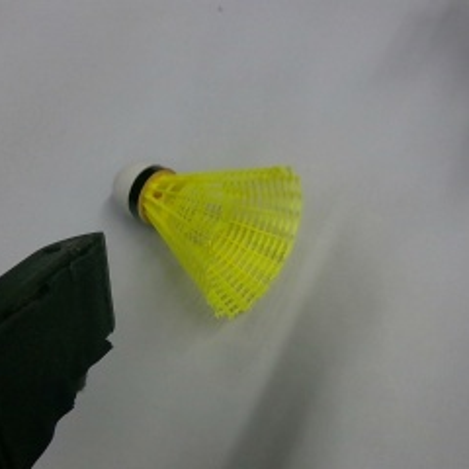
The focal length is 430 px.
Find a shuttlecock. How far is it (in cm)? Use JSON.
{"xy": [247, 239], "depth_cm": 19.8}
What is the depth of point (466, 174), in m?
0.23
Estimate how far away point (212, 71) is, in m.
0.24
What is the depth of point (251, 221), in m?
0.20
